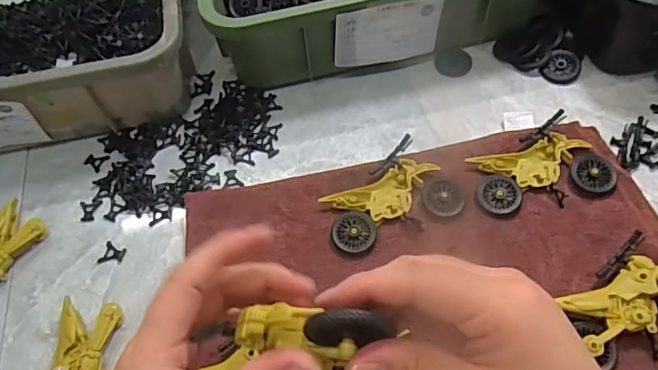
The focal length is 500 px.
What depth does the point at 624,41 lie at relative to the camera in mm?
482

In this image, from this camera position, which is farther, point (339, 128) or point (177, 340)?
point (339, 128)

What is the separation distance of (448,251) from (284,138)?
0.640 feet

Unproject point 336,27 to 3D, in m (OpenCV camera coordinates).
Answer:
(0.007, -0.148, 0.466)

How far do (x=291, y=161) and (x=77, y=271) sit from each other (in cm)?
21.2

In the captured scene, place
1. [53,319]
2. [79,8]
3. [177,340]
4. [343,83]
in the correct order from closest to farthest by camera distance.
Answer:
[177,340]
[53,319]
[343,83]
[79,8]

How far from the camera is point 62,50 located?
575 mm

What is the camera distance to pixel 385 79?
535 millimetres

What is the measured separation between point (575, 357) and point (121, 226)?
389 millimetres

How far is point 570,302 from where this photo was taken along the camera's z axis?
368 millimetres

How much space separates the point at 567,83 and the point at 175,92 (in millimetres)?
399

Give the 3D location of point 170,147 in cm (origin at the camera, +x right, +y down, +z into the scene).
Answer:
(-15.8, -3.8, 49.7)

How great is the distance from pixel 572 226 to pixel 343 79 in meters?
0.268

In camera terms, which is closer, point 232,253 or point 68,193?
point 232,253

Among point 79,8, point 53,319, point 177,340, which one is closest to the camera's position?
point 177,340

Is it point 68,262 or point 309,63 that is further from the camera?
point 309,63

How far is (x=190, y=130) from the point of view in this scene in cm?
50.7

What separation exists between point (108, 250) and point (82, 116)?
0.464ft

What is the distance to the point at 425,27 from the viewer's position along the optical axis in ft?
1.613

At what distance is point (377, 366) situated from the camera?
0.646 feet

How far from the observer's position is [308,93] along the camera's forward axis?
529 mm

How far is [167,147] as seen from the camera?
49.7 cm

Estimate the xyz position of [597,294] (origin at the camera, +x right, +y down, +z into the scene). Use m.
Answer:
(0.199, 0.081, 0.368)
